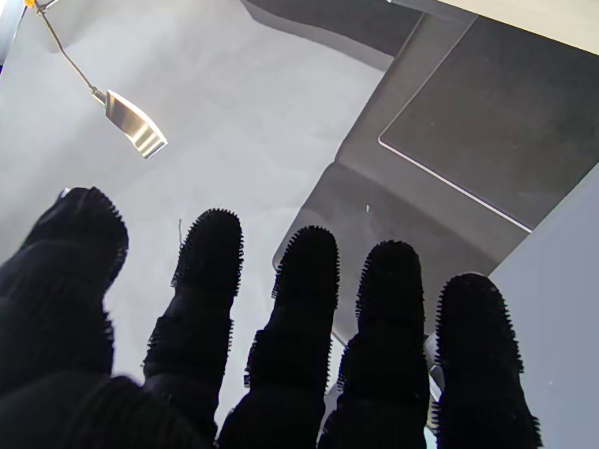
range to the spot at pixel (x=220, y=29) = 29.7 inches
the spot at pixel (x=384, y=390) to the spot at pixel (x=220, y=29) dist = 30.3 inches
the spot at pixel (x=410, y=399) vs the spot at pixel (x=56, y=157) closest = the spot at pixel (x=410, y=399)
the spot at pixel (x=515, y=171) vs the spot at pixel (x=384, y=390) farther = the spot at pixel (x=515, y=171)
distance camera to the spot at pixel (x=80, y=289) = 2.6 inches
